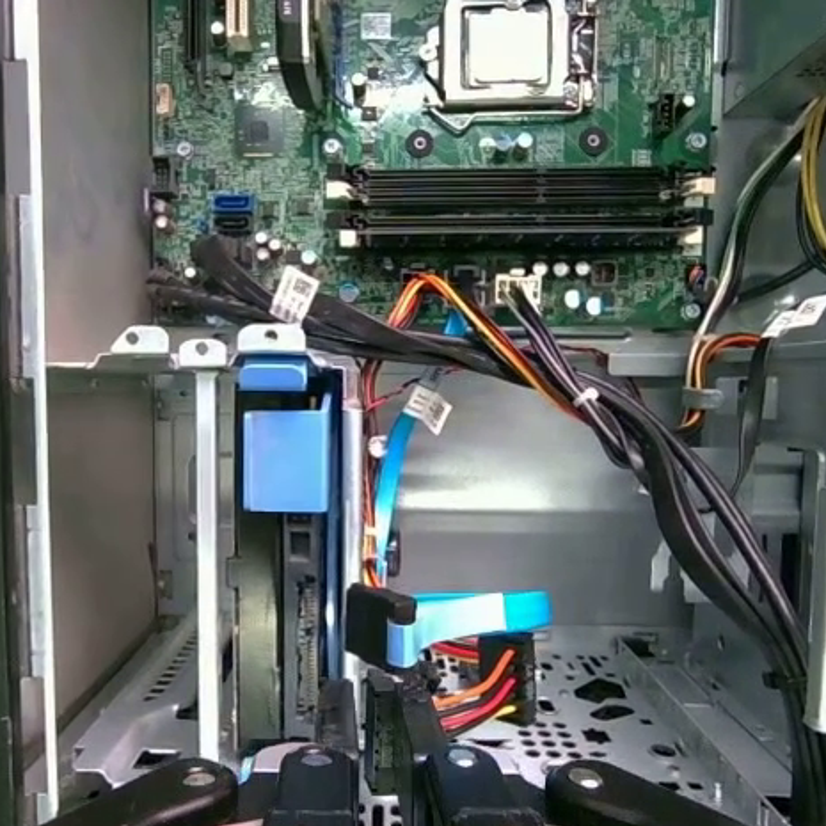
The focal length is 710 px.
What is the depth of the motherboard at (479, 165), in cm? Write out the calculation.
True span ≈ 24.1 cm
Endpoints: (153, 165), (709, 165)
Apparent span = 709 - 153 = 556 px
Depth = focal length * true span / apparent span = 710 * 24.1 / 556 = 30.8 cm
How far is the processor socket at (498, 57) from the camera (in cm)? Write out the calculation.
True span ≈ 7.4 cm
Endpoints: (421, 57), (594, 57)
Apparent span = 594 - 421 = 173 px
Depth = focal length * true span / apparent span = 710 * 7.4 / 173 = 30.4 cm
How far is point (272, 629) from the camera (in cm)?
19.0
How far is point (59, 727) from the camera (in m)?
0.211
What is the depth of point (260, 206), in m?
0.314
